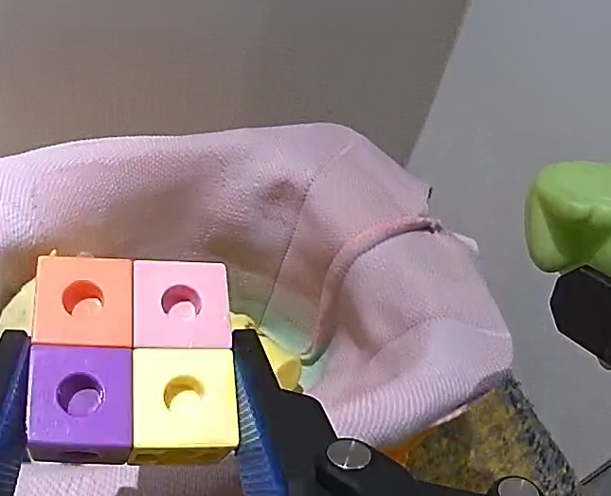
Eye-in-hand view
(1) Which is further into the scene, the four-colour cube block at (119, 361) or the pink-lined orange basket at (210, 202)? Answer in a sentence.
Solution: Of the four-colour cube block at (119, 361) and the pink-lined orange basket at (210, 202), the one farther from the camera is the pink-lined orange basket.
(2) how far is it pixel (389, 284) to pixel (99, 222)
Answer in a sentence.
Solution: The estimated distance from pixel (99, 222) to pixel (389, 284) is 16.6 cm.
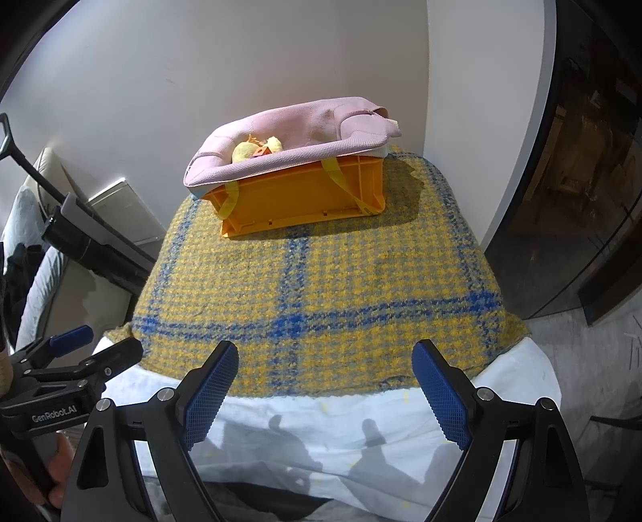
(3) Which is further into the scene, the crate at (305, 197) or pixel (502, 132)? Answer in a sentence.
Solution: Of the crate at (305, 197) and pixel (502, 132), the one farther from the camera is the crate at (305, 197).
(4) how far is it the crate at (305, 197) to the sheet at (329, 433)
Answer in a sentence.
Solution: The estimated distance from the sheet at (329, 433) to the crate at (305, 197) is 32.5 cm.
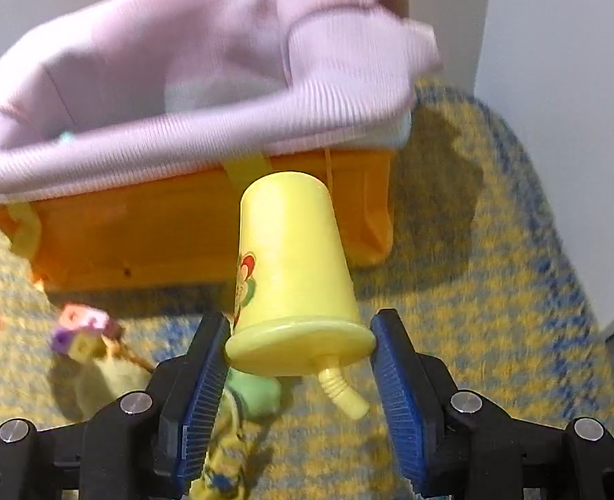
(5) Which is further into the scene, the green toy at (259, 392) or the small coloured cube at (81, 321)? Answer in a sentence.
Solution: Of the green toy at (259, 392) and the small coloured cube at (81, 321), the one farther from the camera is the small coloured cube.
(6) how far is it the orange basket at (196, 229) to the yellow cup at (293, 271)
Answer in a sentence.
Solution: The estimated distance from the yellow cup at (293, 271) to the orange basket at (196, 229) is 16.4 cm.
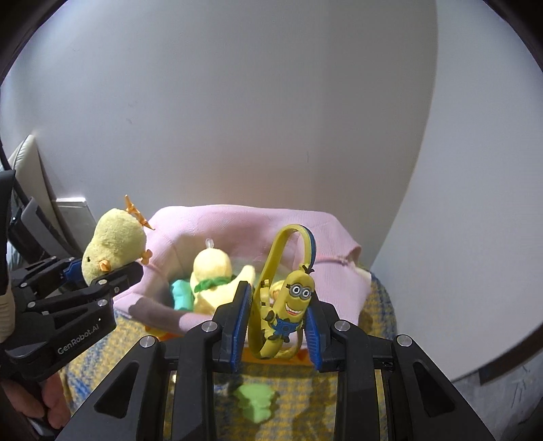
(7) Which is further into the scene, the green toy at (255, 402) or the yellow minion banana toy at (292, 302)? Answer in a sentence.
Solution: Of the green toy at (255, 402) and the yellow minion banana toy at (292, 302), the one farther from the camera is the green toy.
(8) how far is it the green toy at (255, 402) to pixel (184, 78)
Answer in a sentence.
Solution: The estimated distance from pixel (184, 78) to the green toy at (255, 402) is 50.4 cm.
